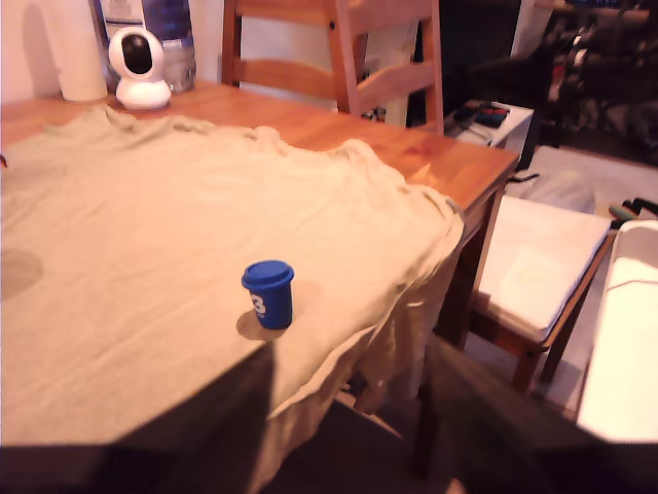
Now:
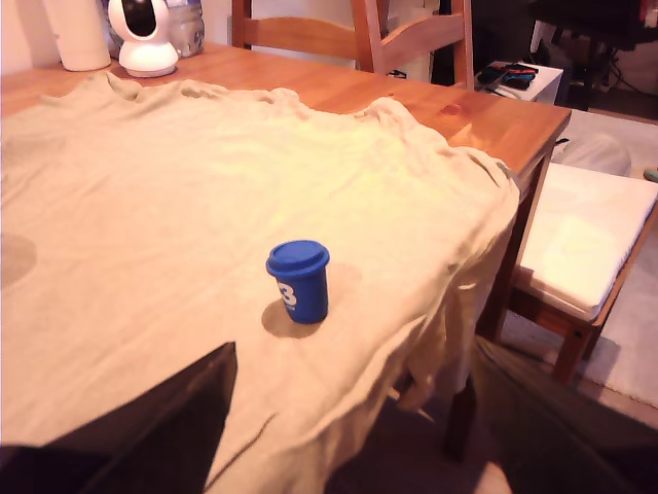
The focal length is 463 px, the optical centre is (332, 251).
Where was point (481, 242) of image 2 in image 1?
[427, 267]
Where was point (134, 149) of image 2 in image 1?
[129, 177]
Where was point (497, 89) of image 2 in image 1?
[471, 126]
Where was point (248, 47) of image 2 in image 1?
[236, 85]
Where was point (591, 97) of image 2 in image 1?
[562, 136]
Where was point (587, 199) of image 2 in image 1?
[543, 232]
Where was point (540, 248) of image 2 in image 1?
[498, 275]
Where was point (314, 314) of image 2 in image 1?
[280, 321]
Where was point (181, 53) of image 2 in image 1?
[174, 89]
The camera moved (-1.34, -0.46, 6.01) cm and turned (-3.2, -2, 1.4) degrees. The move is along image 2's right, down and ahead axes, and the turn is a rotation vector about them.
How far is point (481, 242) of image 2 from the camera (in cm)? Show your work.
Match in image 1: (427, 267)
Lens distortion: small
Without the rotation = (427, 267) rotated by (3.2, 2, -1.4) degrees = (444, 239)
Disparity in x = 444 - 481 = -37 px
Pixels from centre = 444 - 332 = 112 px
Depth = (focal length · move right - pixels from centre · move ahead) / disparity = (463 · (-1.34) - 112 · 6.01) / (-37) = (-620.42 - 673.12) / (-37) = -1293.54 / (-37) = 35.0 cm
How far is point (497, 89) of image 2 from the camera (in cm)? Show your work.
Match in image 1: (471, 126)
Lens distortion: small
Without the rotation = (471, 126) rotated by (3.2, 2, -1.4) degrees = (488, 93)
Disparity in x = 488 - 497 = -9 px, too small to triangulate
Depth ≈ 166.1 cm
